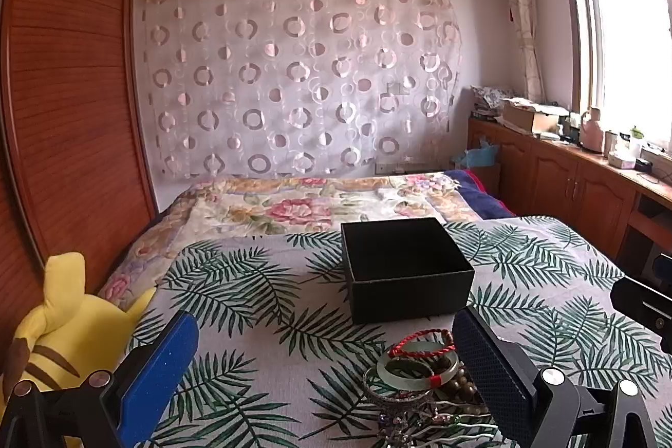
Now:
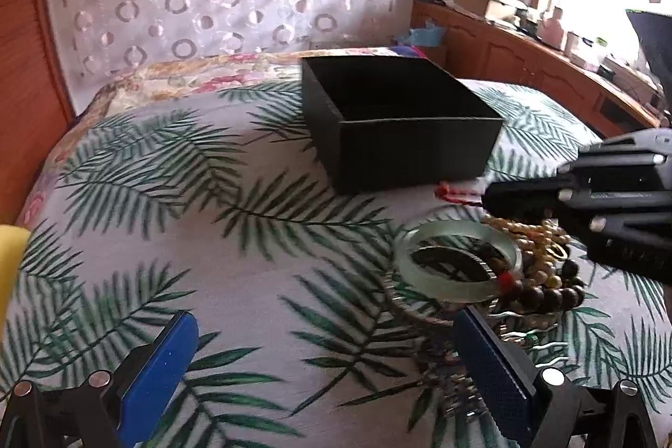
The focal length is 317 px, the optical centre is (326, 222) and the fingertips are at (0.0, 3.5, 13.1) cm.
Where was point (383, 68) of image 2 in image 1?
[398, 229]
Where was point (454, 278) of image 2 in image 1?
[414, 376]
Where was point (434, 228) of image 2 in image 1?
[409, 348]
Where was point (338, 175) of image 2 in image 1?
[354, 312]
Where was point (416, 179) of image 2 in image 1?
[411, 314]
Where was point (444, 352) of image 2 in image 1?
[392, 418]
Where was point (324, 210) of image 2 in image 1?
[344, 333]
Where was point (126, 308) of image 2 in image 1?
[213, 373]
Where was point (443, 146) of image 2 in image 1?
[428, 293]
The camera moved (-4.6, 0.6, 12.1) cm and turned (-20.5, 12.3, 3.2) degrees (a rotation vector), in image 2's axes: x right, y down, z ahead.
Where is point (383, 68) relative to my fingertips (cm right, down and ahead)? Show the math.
Match in image 1: (398, 229)
Lens distortion: noticeable, but triangulation still works here
Corrected for the turn = (398, 229) rotated by (20.5, -12.3, -3.2) degrees = (327, 110)
Parallax in x = 327 − 383 = -56 px
Pixels from centre = 327 − 326 = 1 px
Depth = (focal length × move right − pixels from centre × move ahead) / parallax = (317 × (-4.6) − 1 × 12.1) / (-56) = (-1458.2 − 12.1) / (-56) = -1470.3 / (-56) = 26.3 cm
Right of the camera ≈ 5.3 cm
Down from the camera ≈ -14.2 cm
Offset = (right, down, depth) − fingertips = (5.3, -14.2, 26.3) − (0.0, 3.5, 13.1) = (5.3, -17.7, 13.2) cm
Between the fingers? no
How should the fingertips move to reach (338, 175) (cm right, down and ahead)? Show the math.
Match in image 1: (354, 312)
Lens distortion: small
Corrected for the turn = (354, 312) rotated by (20.5, -12.3, -3.2) degrees = (287, 196)
Parallax in x = 287 − 338 = -51 px
Pixels from centre = 287 − 326 = -39 px
Depth = (focal length × move right − pixels from centre × move ahead) / parallax = (317 × (-4.6) − (-39) × 12.1) / (-51) = (-1458.2 − (-471.9)) / (-51) = -986.3 / (-51) = 19.3 cm
Right of the camera = (x − centre x) × depth / focal length = (338 − 326) × 19.3 / 317 = 0.7 cm
Down from the camera = (y − centre y) × depth / focal length = (175 − 222) × 19.3 / 317 = -2.9 cm
Offset = (right, down, depth) − fingertips = (0.7, -2.9, 19.3) − (0.0, 3.5, 13.1) = (0.7, -6.4, 6.2) cm
Between the fingers? no
